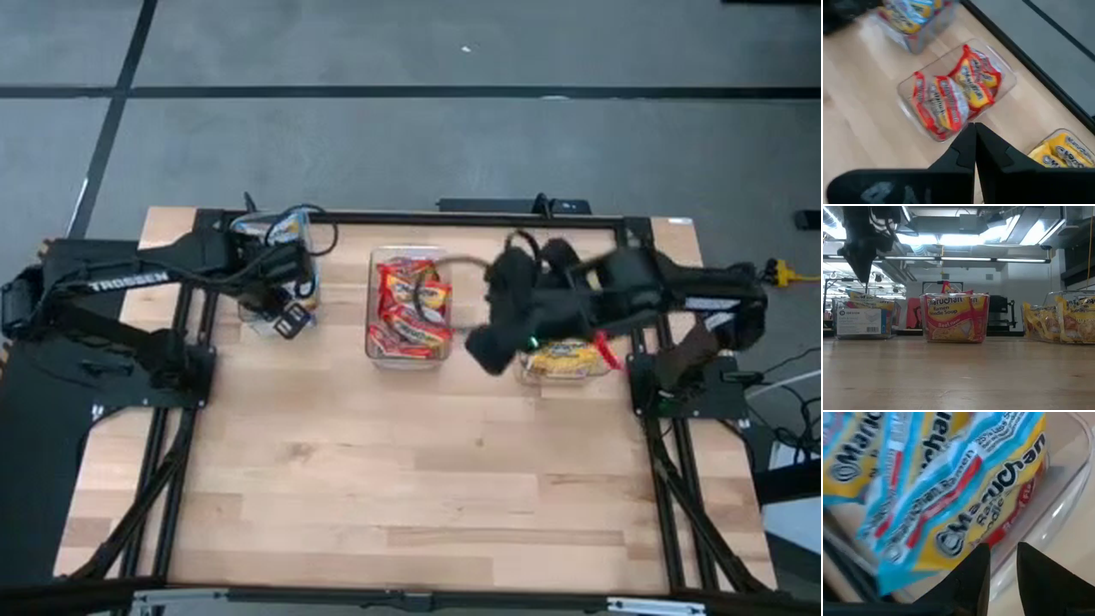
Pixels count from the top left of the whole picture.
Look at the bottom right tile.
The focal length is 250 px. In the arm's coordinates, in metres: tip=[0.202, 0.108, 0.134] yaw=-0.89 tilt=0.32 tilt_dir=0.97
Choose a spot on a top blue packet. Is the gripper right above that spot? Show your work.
Top blue packet: pixel (962, 498)
Spot straight below the gripper: (1002, 533)
Offset right in the picture ≈ -0.022 m
Offset up in the picture ≈ 0.024 m
Picture right, in the arm's axes = (cos(yaw), sin(yaw)) = (cos(-0.89), sin(-0.89)) = (0.629, -0.777)
Picture up, in the arm's axes = (-sin(yaw), cos(yaw)) = (0.777, 0.629)
Move = offset right × picture right + offset up × picture up = -0.022 × (0.629, -0.777) + 0.024 × (0.777, 0.629) = (0.005, 0.032) m
Goal = tip + move = (0.202, 0.108) + (0.005, 0.032) = (0.207, 0.140) m
Distance to move = √(0.005² + 0.032²) = 0.032 m
Lined up (within 0.02 m)? 0.032 ≥ 0.02, so no
